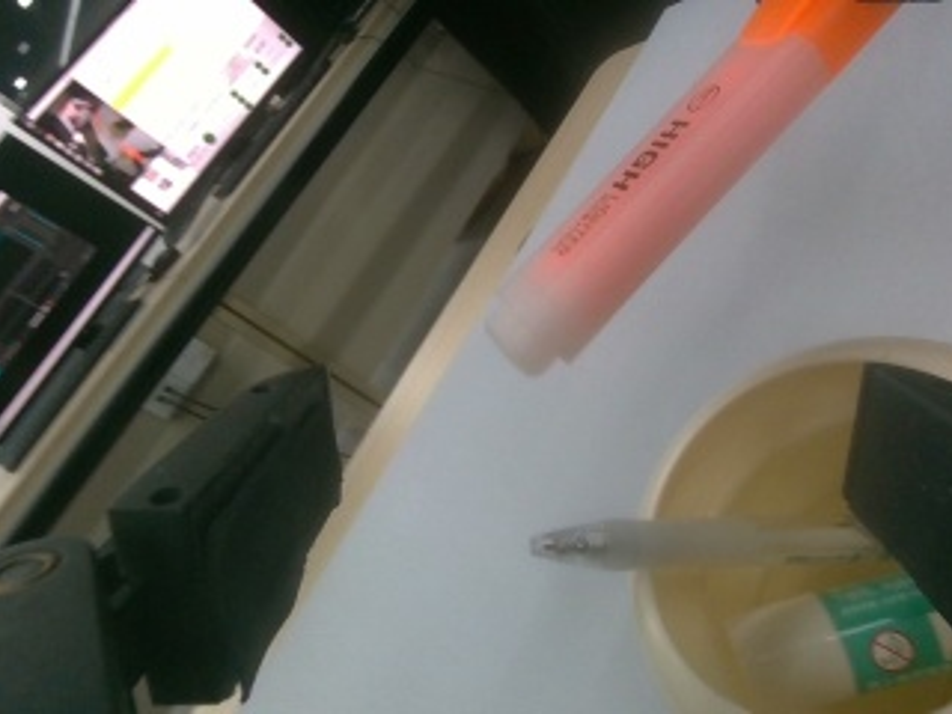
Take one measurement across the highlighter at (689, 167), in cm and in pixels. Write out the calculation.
Actual size ≈ 1.9 cm
Opposite edges: (653, 133), (720, 196)
Size in pixels = √((720 - 653)² + (196 - 133)²) = 92 px
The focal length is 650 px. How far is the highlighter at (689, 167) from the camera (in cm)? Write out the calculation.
Depth = focal length × actual size / size in pixels = 650 × 1.9 / 92 = 13.4 cm
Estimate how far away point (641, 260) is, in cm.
12.6
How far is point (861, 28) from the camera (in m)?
0.12
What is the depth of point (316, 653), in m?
0.39
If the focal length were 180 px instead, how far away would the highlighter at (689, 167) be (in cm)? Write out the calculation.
Depth = focal length × actual size / size in pixels = 180 × 1.9 / 92 = 3.7 cm
